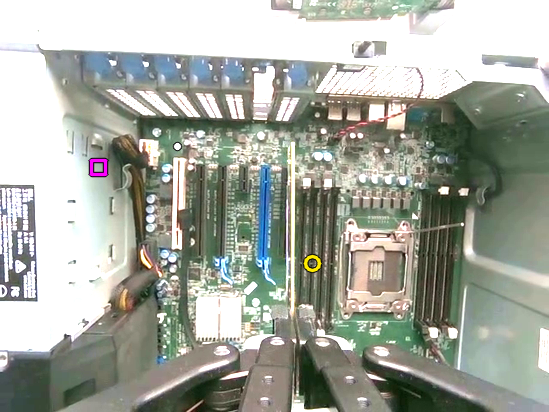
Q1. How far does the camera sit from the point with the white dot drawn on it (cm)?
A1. 32.5 cm

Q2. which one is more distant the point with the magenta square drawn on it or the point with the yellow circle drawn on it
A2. the point with the yellow circle drawn on it

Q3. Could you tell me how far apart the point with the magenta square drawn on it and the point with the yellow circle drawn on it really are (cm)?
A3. 20.8 cm

